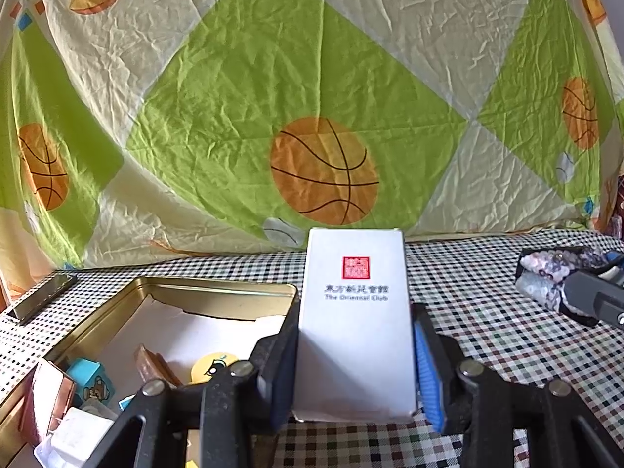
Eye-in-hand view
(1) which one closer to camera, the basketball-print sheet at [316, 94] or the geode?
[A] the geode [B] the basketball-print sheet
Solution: A
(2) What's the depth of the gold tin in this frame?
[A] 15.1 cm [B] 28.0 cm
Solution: B
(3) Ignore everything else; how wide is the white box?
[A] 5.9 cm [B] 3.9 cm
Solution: B
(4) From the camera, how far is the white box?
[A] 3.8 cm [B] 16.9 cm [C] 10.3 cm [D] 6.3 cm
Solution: C
